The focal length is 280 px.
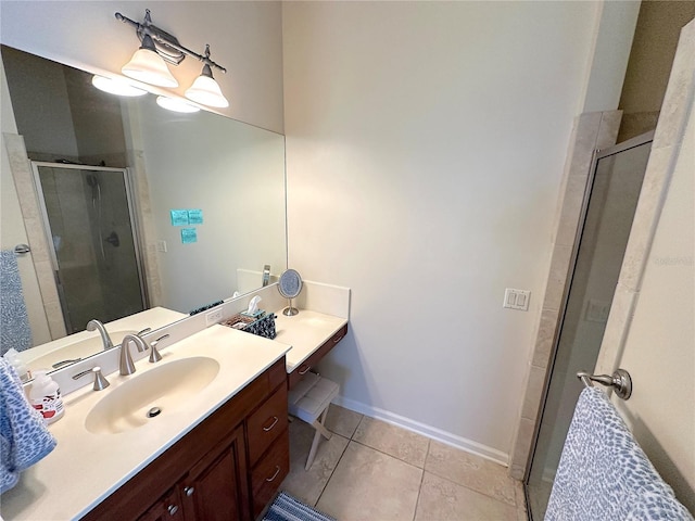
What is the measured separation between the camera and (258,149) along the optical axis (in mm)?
1773

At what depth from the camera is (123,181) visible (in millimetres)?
1182

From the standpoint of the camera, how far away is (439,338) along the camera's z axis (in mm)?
1706

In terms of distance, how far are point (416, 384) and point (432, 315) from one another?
52cm

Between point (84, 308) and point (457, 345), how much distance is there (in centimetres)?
181

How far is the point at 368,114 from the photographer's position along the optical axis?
1.60 meters

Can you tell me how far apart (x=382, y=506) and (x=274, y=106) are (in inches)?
93.2

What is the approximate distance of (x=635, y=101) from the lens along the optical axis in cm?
109

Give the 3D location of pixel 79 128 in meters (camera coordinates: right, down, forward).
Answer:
(-0.97, -0.48, 1.01)

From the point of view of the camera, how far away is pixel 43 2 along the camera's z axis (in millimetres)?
838

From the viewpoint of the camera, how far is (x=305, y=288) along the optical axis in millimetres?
2043

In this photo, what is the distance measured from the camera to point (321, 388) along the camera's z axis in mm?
1761

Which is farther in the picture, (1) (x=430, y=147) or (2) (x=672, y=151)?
(1) (x=430, y=147)

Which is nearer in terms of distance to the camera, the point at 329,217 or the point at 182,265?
the point at 182,265

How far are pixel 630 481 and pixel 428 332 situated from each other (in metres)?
1.23

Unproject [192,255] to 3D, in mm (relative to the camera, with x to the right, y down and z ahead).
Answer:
(-838, -26, 1507)

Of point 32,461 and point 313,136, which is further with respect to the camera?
point 313,136

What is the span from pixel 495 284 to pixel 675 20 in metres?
1.14

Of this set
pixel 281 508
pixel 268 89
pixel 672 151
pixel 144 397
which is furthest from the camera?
pixel 268 89

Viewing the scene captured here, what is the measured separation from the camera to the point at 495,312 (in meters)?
1.54

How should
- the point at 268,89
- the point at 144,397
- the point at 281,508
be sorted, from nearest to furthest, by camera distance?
the point at 144,397
the point at 281,508
the point at 268,89

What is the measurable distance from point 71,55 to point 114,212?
1.76 feet

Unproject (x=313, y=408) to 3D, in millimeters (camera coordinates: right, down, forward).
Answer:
(-196, 851, 1598)
